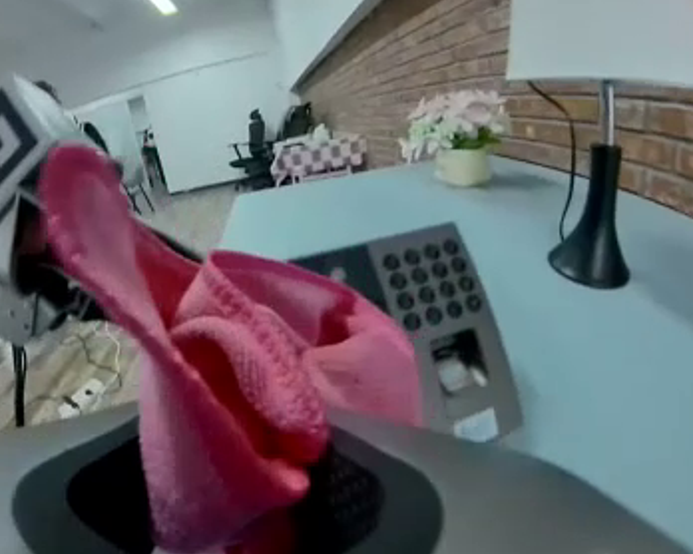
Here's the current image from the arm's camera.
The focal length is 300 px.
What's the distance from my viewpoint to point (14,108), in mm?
Approx. 68mm
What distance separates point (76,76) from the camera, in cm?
Approx. 261.0cm
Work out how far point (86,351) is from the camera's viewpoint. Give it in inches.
Approx. 49.6in
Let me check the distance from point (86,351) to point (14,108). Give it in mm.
Approx. 1830mm
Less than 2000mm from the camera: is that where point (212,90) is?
No
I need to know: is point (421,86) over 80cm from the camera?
Yes
